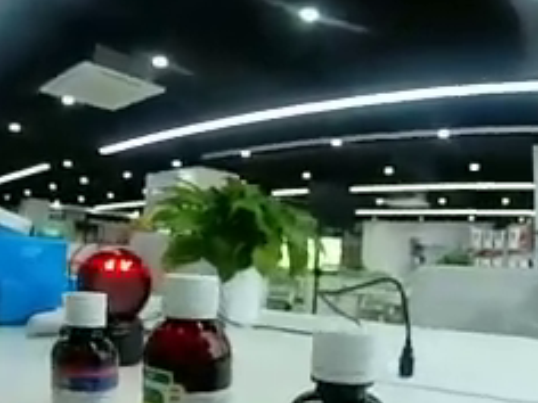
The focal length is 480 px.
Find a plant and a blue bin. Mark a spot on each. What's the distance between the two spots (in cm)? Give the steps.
Plant: pixel (231, 226), depth: about 97.0 cm
Blue bin: pixel (19, 272), depth: about 72.6 cm
Gap in the image plane: about 35.3 cm
Depth gap = 97.0 - 72.6 = 24.4 cm
Distance = sqrt(gap in the image plane^2 + depth gap^2) = sqrt(35.3^2 + 24.4^2) = 42.9 cm
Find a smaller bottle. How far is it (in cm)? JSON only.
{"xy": [85, 356], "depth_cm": 29.2}
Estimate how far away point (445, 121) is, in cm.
467.3
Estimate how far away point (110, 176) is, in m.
5.441
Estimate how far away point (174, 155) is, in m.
5.566
